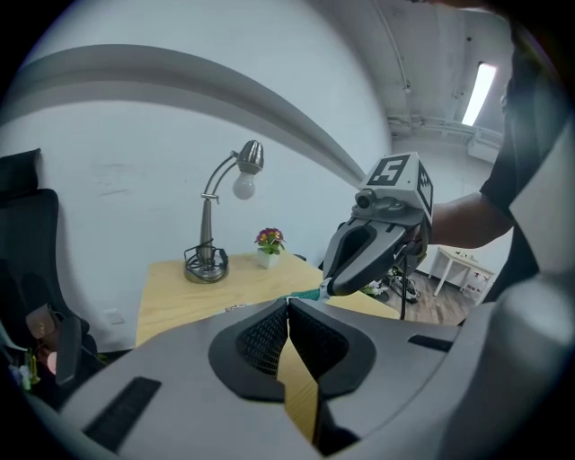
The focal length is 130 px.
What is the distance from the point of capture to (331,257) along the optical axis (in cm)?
16.0

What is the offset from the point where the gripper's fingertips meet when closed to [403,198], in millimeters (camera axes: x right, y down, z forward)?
(121, -90, 11)

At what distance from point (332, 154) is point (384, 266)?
128.5cm

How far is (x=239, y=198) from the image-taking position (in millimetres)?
280

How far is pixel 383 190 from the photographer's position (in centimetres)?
14.0

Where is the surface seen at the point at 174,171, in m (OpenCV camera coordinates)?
(-0.465, -0.248, 0.437)

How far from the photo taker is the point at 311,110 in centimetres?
63.8

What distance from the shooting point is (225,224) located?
667 millimetres

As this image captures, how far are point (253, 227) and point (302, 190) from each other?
472mm

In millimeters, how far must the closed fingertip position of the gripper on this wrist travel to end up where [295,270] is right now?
438

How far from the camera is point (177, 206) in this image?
48.7 cm

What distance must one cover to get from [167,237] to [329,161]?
1305 mm

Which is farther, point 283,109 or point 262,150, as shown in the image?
point 283,109

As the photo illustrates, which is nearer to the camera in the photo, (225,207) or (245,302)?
(245,302)

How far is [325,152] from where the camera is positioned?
1062 millimetres

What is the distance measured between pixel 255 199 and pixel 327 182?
76.4cm

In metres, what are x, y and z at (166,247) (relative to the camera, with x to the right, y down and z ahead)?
(-0.546, 0.074, 0.492)

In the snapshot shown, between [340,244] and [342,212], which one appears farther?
[342,212]

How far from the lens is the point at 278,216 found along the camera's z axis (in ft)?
2.986

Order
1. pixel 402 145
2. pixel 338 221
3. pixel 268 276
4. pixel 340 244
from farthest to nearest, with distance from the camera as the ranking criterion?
pixel 402 145
pixel 338 221
pixel 268 276
pixel 340 244

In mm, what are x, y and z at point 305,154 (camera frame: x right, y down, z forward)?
(134, -561, 914)

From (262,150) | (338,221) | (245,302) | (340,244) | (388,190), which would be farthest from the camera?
(338,221)

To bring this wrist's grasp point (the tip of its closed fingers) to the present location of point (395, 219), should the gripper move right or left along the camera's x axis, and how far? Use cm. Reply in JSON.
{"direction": "right", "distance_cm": 11.3}

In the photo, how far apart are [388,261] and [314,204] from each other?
3.532 feet

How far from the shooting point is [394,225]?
127 millimetres

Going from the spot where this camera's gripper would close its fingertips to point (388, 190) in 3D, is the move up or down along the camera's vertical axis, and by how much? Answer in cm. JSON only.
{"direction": "up", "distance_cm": 10.0}

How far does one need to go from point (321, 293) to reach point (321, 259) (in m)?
1.487
